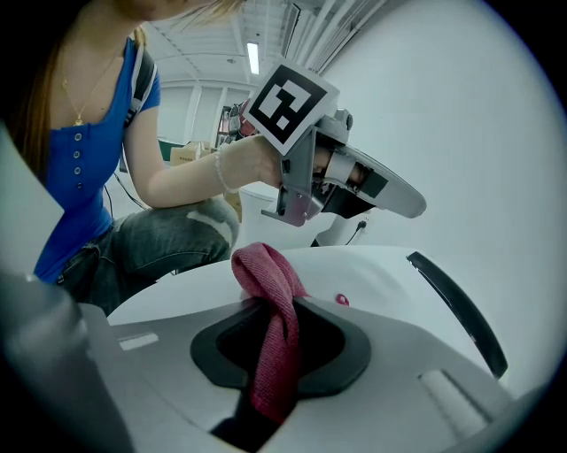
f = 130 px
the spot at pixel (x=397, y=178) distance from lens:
8.4 cm
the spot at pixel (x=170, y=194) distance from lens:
17.0 cm
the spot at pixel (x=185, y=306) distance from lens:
9.7 cm
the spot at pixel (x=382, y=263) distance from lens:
19.5 cm
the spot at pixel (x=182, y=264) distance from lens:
21.9 cm
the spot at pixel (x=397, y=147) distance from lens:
44.0 cm
